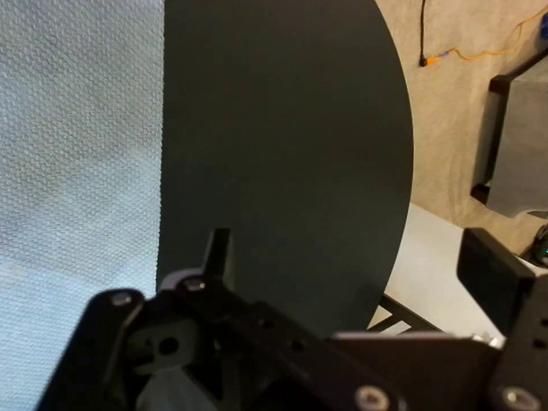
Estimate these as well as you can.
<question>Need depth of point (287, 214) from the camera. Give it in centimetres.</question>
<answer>55.9cm, roughly.</answer>
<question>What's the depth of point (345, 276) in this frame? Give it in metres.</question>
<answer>Roughly 0.722m from the viewpoint.</answer>
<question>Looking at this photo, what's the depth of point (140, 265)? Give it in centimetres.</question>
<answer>Roughly 44.2cm.</answer>
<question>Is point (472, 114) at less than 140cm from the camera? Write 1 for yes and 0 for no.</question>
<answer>0</answer>
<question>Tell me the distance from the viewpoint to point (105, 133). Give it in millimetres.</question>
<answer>Approximately 357mm.</answer>
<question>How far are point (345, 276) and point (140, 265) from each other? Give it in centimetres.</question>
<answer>I'd say 39.0cm.</answer>
